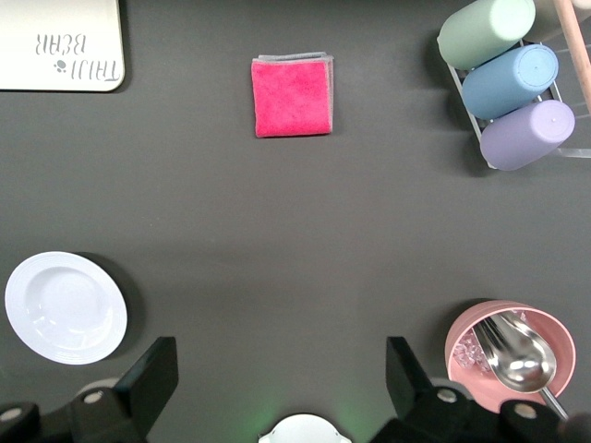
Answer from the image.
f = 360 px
From the image, the width of the plate @ (66,311) is estimated at 0.224 m.
The range from the camera to the plate @ (66,311) is 0.660 m.
